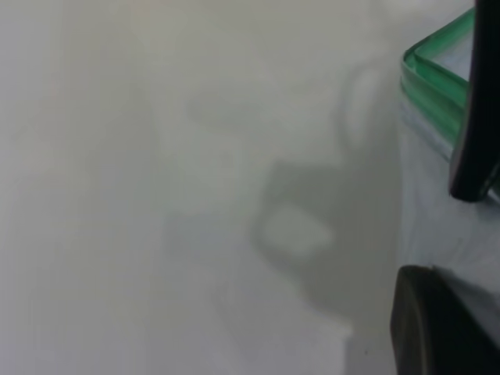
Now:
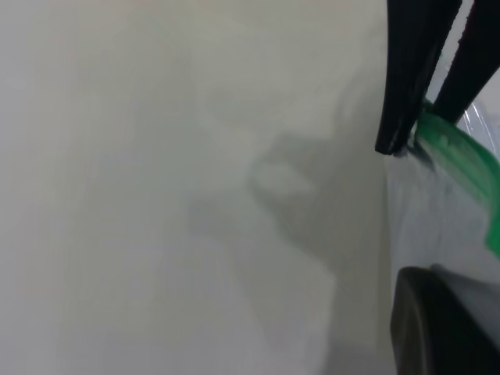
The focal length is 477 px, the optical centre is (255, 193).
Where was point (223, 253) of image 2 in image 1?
[182, 291]
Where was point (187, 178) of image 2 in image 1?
[133, 205]
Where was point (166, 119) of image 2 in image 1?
[104, 137]
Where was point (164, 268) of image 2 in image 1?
[113, 317]
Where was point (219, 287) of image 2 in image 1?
[181, 333]
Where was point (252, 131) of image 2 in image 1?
[205, 141]
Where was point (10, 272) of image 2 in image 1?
out of view
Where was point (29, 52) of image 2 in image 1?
out of view
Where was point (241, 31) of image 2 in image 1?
[182, 26]
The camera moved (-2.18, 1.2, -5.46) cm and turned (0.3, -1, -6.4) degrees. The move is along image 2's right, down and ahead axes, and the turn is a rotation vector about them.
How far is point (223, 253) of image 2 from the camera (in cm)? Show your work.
Match in image 1: (182, 291)
Lens distortion: small
Corrected for the turn = (182, 291) rotated by (-0.3, 1, 6.4) degrees = (180, 285)
Disparity in x = 180 - 223 = -43 px
Pixels from centre = 180 - 255 = -75 px
Depth = (focal length × move right - pixels from centre × move ahead) / disparity = (477 × (-2.18) - (-75) × (-5.46)) / (-43) = (-1039.86 - 409.5) / (-43) = -1449.36 / (-43) = 33.7 cm
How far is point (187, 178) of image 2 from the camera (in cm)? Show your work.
Match in image 1: (133, 205)
Lens distortion: small
Corrected for the turn = (133, 205) rotated by (-0.3, 1, 6.4) degrees = (141, 194)
Disparity in x = 141 - 187 = -46 px
Pixels from centre = 141 - 255 = -114 px
Depth = (focal length × move right - pixels from centre × move ahead) / disparity = (477 × (-2.18) - (-114) × (-5.46)) / (-46) = (-1039.86 - 622.44) / (-46) = -1662.3 / (-46) = 36.1 cm
